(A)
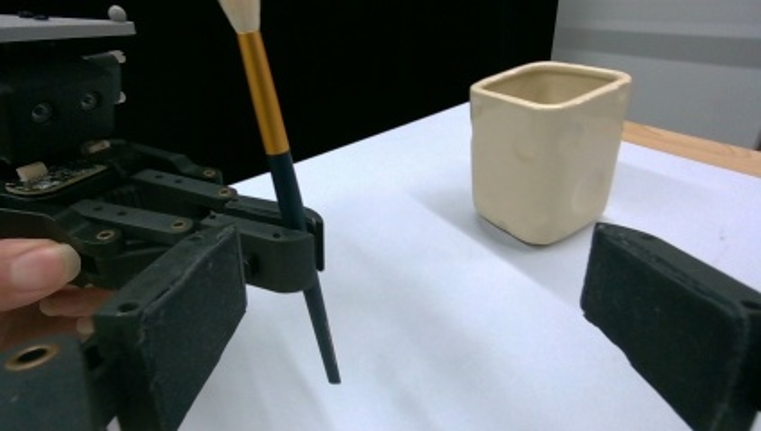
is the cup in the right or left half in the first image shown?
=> Right.
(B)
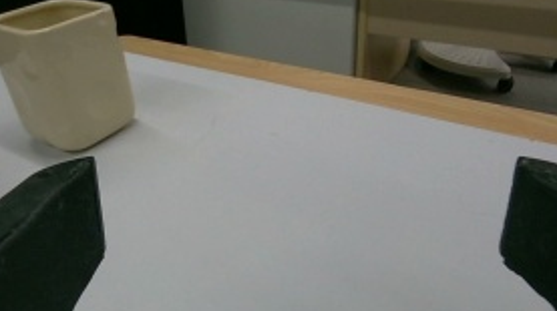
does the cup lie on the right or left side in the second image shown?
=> Left.
